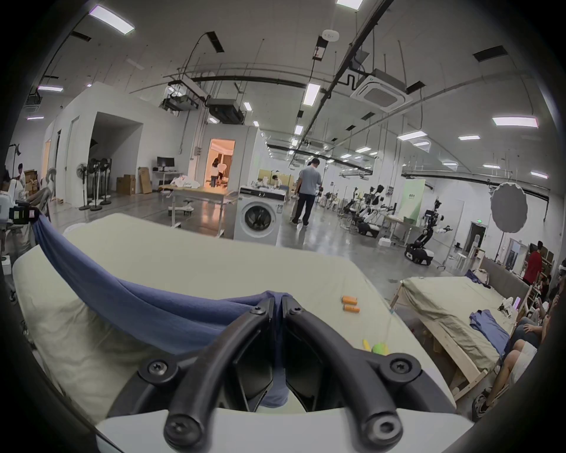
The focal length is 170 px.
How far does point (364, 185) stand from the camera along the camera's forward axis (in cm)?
768.6

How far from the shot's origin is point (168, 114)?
14.072 feet

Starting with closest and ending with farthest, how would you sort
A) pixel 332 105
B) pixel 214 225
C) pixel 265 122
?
pixel 214 225, pixel 332 105, pixel 265 122

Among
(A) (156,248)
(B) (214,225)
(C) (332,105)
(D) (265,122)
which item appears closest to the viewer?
(A) (156,248)

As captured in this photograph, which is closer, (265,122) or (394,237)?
(394,237)

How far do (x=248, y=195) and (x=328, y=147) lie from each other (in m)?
7.608

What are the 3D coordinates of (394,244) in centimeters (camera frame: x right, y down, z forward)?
(321.3, 51.6, 413.8)

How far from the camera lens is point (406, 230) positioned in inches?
179.90

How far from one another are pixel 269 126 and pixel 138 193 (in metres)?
6.939

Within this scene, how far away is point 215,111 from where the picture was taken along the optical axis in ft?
15.599

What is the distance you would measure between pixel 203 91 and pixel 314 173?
4.217 m

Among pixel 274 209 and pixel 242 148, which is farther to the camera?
pixel 242 148

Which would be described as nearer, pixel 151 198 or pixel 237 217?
pixel 237 217

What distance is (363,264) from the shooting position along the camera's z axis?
2.501 m

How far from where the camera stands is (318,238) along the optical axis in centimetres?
345.6

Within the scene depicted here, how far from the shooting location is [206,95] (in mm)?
4600

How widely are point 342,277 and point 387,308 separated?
12.02 inches

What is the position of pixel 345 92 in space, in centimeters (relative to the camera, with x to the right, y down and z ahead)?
(242.4, -520.8, 480.5)

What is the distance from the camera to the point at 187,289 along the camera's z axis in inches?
21.22

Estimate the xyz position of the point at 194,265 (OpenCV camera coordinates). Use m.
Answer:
(-0.414, 0.181, 0.697)

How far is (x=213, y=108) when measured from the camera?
4.607 metres

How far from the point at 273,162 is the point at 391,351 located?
27.791ft

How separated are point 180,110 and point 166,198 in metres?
3.856
